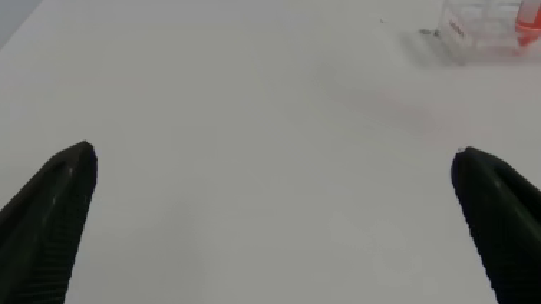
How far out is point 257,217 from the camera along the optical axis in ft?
0.99

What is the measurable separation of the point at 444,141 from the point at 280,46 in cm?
19.2

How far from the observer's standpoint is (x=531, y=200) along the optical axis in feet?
0.32

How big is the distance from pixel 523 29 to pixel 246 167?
30.8 cm

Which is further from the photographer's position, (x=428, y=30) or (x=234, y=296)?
(x=428, y=30)

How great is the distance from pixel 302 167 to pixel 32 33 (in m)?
0.35

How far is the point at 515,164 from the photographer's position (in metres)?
0.35

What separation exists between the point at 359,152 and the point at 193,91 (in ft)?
0.52

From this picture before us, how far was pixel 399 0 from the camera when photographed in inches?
22.50

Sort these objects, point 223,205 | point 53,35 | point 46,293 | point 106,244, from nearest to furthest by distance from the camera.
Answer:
point 46,293, point 106,244, point 223,205, point 53,35

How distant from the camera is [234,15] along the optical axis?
1.751 feet

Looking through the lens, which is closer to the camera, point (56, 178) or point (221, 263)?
point (56, 178)

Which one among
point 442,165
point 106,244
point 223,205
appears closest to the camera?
point 106,244

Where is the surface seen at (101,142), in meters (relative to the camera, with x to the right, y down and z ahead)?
(-0.133, -0.007, 0.354)

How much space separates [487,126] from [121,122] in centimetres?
29.5

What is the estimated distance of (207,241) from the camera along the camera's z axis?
0.29 meters

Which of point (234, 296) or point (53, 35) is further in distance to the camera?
point (53, 35)

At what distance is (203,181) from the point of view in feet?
1.07

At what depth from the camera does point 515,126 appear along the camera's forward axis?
387 millimetres

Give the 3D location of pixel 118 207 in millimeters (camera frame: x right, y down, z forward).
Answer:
(-103, 37, 304)

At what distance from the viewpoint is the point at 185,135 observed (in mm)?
366

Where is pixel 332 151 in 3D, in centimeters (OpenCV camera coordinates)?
(4.6, 0.0, 35.6)

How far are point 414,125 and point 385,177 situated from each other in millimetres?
70
